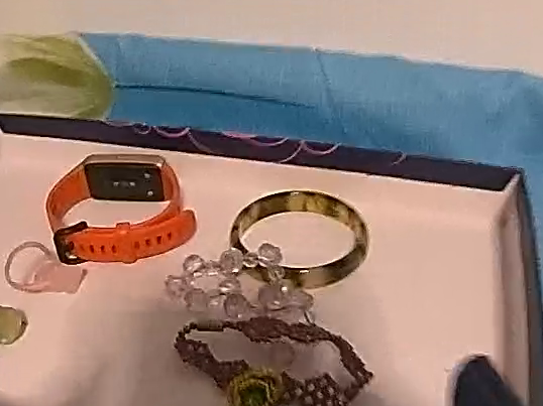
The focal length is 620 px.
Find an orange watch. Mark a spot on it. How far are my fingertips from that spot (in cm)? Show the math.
Where the fingertips would meet: at (219, 371), depth ~ 12.9 cm
Orange watch: at (100, 175), depth ~ 30.9 cm
Ahead = object depth - fingertip depth = 30.9 - 12.9 = 18.0 cm
Right of the fingertips ~ -5.9 cm
Down from the fingertips ~ -5.0 cm
Total distance = sqrt(ahead**2 + right**2 + down**2) = sqrt(18.0**2 + (-5.9)**2 + (-5.0)**2) = 19.6 cm
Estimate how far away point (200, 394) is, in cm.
21.4
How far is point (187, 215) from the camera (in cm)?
27.9
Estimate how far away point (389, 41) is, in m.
0.34
